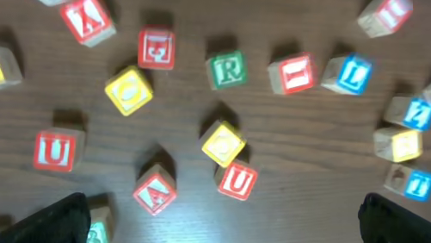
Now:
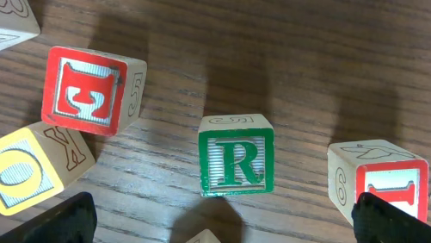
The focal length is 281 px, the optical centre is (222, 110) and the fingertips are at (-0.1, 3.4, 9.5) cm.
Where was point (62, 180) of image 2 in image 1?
[151, 93]
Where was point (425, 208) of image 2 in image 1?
[310, 76]
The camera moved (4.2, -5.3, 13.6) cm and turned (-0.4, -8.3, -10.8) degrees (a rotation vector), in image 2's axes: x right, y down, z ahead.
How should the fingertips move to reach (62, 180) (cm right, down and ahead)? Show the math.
Match in image 1: (151, 93)
Lens distortion: small
Without the rotation = (151, 93) rotated by (0.4, 8.3, 10.8) degrees = (197, 83)
Parallax in x = 197 − 62 = 135 px
Pixels from centre = 197 − 222 = -25 px
Depth = (focal length × move right − pixels from centre × move ahead) ÷ parallax = (281 × 4.2 − (-25) × 13.6) ÷ 135 = (1180.2 − (-340)) ÷ 135 = 1520.2 ÷ 135 = 11.3 cm
Right of the camera = (x − centre x) × depth ÷ focal length = (62 − 222) × 11.3 ÷ 281 = -6.4 cm
Down from the camera = (y − centre y) × depth ÷ focal length = (180 − 110) × 11.3 ÷ 281 = 2.8 cm
From the fingertips = (right, down, depth) − fingertips = (-6.4, 2.8, 11.3) − (-0.1, 3.4, 9.5) = (-6.3, -0.6, 1.8) cm
Between the fingers? no
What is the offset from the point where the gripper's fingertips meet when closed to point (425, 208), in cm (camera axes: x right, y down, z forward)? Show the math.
Match in image 1: (310, 76)
Lens distortion: small
Without the rotation = (310, 76) rotated by (0.4, 8.3, 10.8) degrees = (362, 94)
Parallax in y = 94 − 208 = -114 px
Pixels from centre = 94 − 110 = -16 px
Depth = (focal length × move down − pixels from centre × move ahead) ÷ parallax = (281 × (-5.3) − (-16) × 13.6) ÷ (-114) = (-1489.3 − (-217.6)) ÷ (-114) = -1271.7 ÷ (-114) = 11.2 cm
Right of the camera ≈ 8.3 cm
Down from the camera ≈ 3.9 cm
From the fingertips = (right, down, depth) − fingertips = (8.3, 3.9, 11.2) − (-0.1, 3.4, 9.5) = (8.4, 0.5, 1.7) cm
Between the fingers? no
